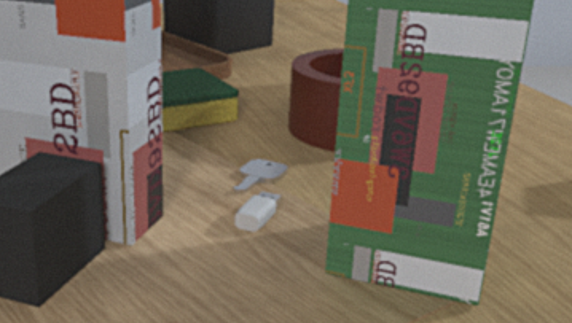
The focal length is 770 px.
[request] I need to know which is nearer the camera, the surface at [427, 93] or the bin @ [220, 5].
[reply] the surface at [427, 93]
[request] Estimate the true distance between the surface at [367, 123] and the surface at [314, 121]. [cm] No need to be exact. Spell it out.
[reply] nineteen centimetres
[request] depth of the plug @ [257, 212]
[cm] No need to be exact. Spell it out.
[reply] forty-one centimetres
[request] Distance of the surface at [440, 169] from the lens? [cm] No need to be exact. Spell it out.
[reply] thirty-four centimetres
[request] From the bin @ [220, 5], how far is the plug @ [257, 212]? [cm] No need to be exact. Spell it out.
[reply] thirty-seven centimetres
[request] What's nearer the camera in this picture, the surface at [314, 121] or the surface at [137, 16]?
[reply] the surface at [137, 16]
